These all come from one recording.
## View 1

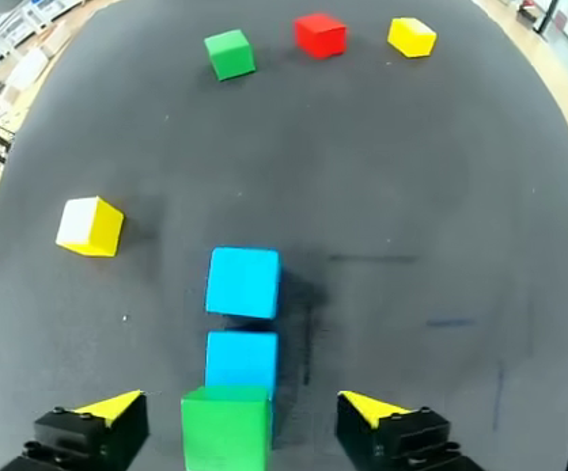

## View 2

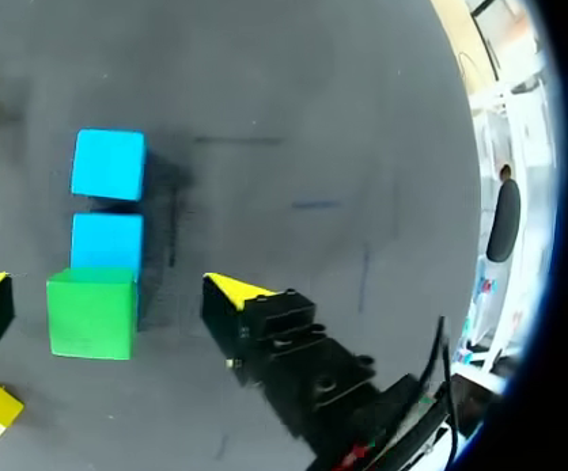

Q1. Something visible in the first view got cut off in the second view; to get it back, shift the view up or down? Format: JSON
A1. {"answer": "up"}

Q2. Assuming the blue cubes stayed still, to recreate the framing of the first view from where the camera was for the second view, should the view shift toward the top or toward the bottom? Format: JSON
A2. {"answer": "toward the top"}

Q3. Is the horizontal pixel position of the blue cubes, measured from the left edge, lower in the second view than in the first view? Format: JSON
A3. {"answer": "yes"}

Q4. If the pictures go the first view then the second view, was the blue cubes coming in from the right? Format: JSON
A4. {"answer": "yes"}

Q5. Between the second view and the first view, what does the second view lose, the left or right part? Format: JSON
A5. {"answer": "left"}

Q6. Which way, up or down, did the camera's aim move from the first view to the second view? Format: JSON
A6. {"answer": "down"}

